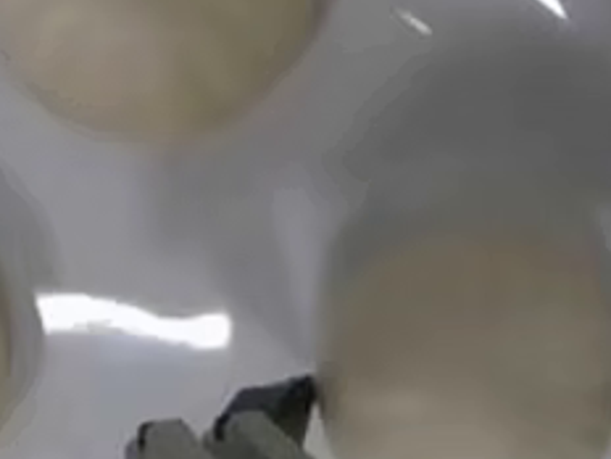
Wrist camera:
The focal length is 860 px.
**Question:** Tell me the distance from the camera to the spot at 214,1. Round it.
**Answer:** That's 22 centimeters.

**Question:** Quick one: the spot at 88,59 nearer the lens than the spot at 227,378? Yes or no?
**Answer:** Yes.

**Question:** the depth at the spot at 198,196? Round it.
**Answer:** The spot at 198,196 sits about 24 centimeters away.

**Question:** If you measured straight from the spot at 591,138 to the spot at 17,449 with a ruler, what would you get? Round it.
**Answer:** About 18 centimeters.

**Question:** Need depth of the spot at 17,449 from the camera. Round it.
**Answer:** Close to 25 centimeters.

**Question:** For this image, determine the depth of the spot at 591,138. Round it.
**Answer:** It's roughly 23 centimeters from the lens.

**Question:** Please give distance of the spot at 198,196 from the spot at 214,1. Round it.
**Answer:** They're about 5 centimeters apart.

**Question:** In this picture, how far from the camera is the spot at 277,1? Round it.
**Answer:** 23 centimeters from the camera.

